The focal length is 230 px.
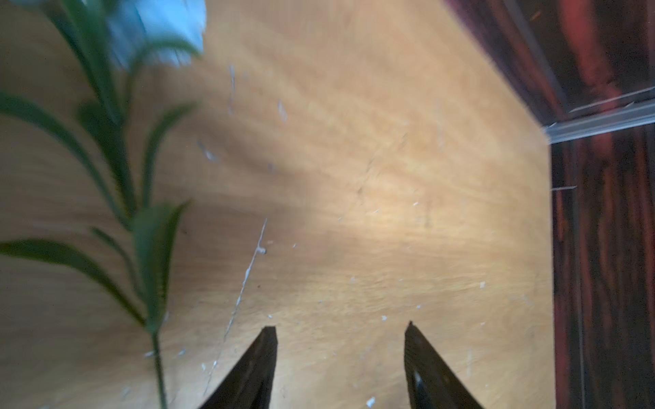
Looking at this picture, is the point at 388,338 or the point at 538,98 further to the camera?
the point at 538,98

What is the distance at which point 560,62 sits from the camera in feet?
1.197

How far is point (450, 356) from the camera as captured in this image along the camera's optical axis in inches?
9.63

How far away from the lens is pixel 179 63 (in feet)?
0.359

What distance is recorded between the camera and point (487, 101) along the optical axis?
33.9 cm

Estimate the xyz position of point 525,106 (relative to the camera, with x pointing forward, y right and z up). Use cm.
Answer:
(45.5, 37.6, 18.8)

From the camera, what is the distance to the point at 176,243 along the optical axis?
10.6cm

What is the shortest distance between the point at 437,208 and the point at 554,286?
1.759 feet

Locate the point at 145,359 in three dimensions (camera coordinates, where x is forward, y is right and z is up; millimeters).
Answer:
(97, -81, -60)

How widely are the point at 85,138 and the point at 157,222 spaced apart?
39mm

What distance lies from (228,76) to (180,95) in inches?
1.03

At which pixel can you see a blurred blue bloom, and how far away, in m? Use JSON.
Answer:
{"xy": [155, 28], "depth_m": 0.104}

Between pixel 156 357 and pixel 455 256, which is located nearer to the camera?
pixel 156 357

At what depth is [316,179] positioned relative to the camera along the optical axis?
15.4 cm

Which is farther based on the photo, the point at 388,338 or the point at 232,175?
the point at 388,338

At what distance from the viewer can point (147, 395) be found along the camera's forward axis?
0.097m

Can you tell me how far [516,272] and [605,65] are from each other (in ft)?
1.107

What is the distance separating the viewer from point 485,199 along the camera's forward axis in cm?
31.9
